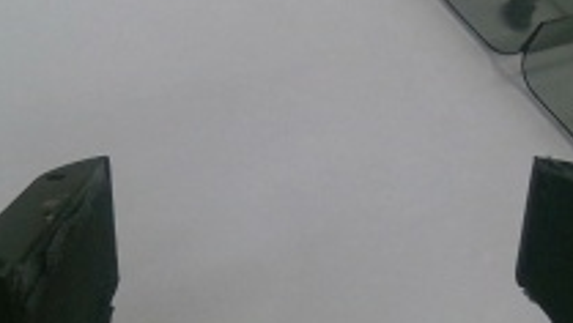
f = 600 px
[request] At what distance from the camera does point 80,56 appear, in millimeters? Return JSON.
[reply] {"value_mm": 209}
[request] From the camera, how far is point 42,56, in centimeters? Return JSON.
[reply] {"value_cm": 20.5}
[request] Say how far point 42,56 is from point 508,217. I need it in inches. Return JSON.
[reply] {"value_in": 6.8}
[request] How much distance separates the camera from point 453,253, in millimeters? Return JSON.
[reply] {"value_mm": 194}
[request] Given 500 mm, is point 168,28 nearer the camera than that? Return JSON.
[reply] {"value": true}
